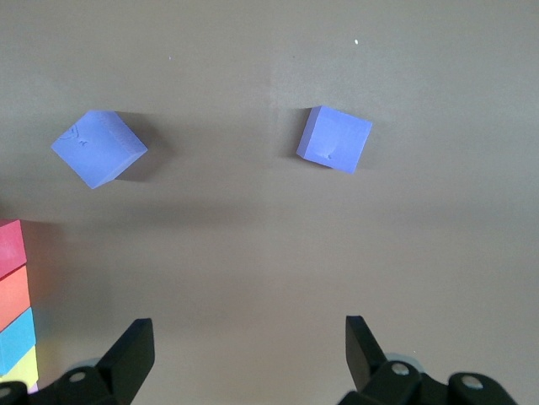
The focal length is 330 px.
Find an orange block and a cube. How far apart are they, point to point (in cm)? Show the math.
Orange block: pixel (13, 284), depth ≈ 41.2 cm
Cube: pixel (99, 147), depth ≈ 34.1 cm
Offset across the image ≈ 22.0 cm
Depth offset = 41.2 - 34.1 = 7.1 cm
Straight-line distance = sqrt(offset across the image^2 + depth offset^2) = sqrt(22.0^2 + 7.1^2) = 23.1 cm
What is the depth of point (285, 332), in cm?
47.8
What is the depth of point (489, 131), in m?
0.419
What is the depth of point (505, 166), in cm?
43.3
